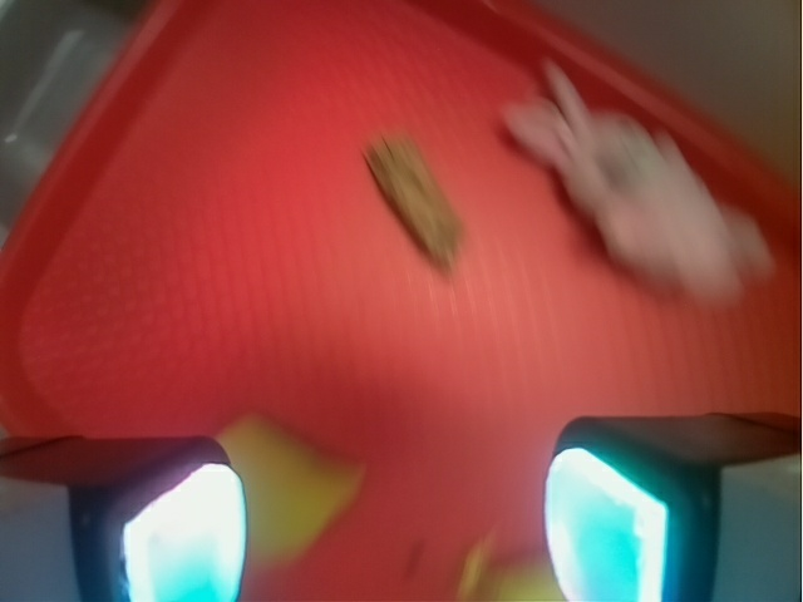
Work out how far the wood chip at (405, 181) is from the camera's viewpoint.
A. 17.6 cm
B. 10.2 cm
A.
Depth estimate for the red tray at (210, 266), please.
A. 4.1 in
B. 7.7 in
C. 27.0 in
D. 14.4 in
B.
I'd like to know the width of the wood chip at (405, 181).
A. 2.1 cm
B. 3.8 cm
A.
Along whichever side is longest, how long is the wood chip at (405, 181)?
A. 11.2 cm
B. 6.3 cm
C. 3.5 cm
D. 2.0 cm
B.
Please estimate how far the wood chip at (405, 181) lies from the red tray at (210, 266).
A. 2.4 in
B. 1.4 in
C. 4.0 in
C.
